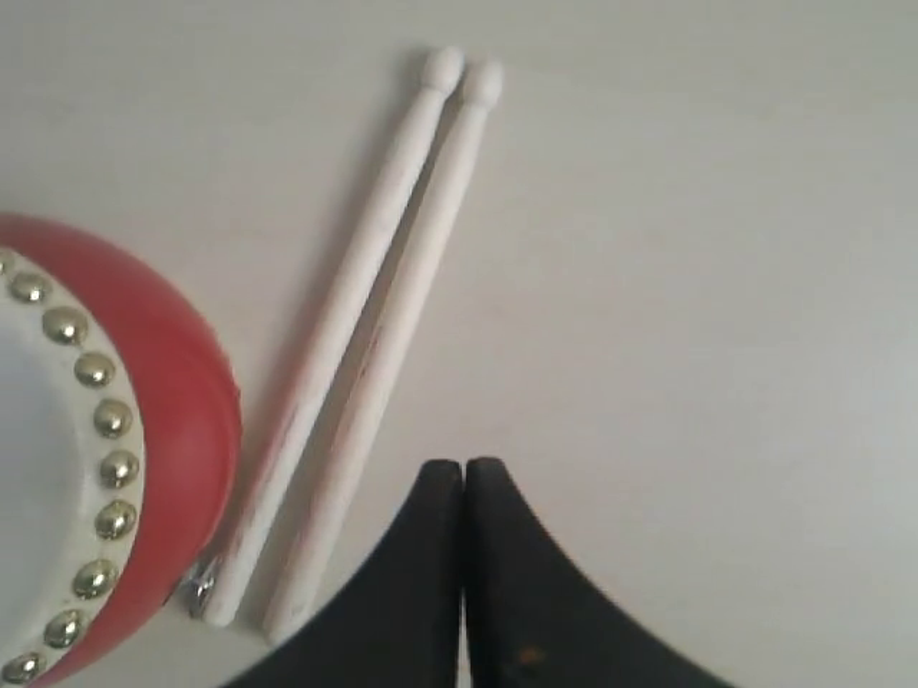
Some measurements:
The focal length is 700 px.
Question: If grasping right here misses the drum, was the gripper too far to the left or right in the camera view?
Answer: Right.

Question: Where should a robot be, left or right of the drum, to push it away from the side edge of the picture it's nearest?
Answer: Left.

